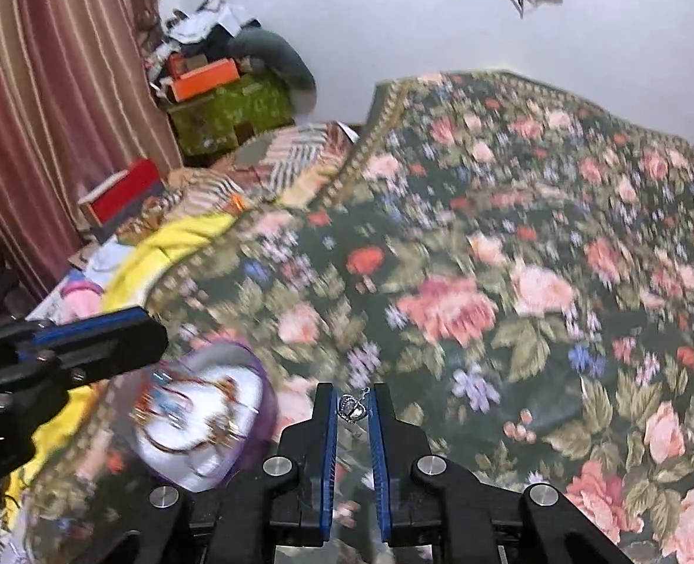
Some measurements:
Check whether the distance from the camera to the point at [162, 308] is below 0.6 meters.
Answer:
yes
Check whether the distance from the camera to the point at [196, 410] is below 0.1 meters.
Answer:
no
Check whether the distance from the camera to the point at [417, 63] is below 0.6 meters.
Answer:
no
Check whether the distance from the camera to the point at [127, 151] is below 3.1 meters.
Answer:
yes
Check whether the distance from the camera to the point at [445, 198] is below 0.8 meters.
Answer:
yes
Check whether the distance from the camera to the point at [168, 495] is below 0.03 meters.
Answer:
no
